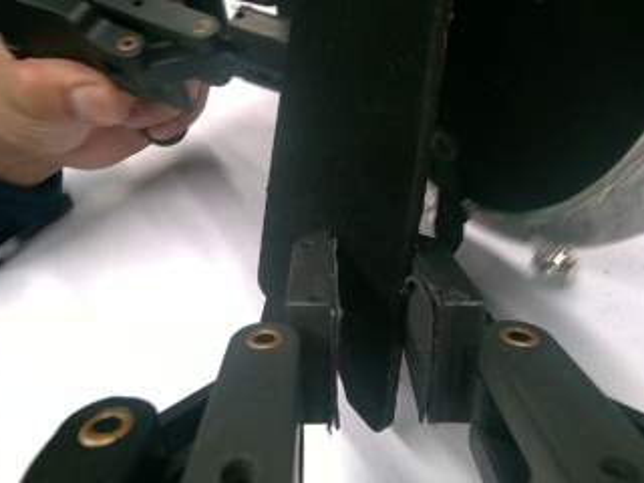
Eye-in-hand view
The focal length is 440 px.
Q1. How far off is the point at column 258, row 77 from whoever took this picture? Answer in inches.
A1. about 5.8 in

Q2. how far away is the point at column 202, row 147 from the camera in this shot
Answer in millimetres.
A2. about 259 mm

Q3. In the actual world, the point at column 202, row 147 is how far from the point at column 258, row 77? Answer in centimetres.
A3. about 12.1 cm

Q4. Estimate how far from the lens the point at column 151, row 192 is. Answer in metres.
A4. about 0.248 m

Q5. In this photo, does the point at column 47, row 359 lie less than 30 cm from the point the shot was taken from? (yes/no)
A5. yes

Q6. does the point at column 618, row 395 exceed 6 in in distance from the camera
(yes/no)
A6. no

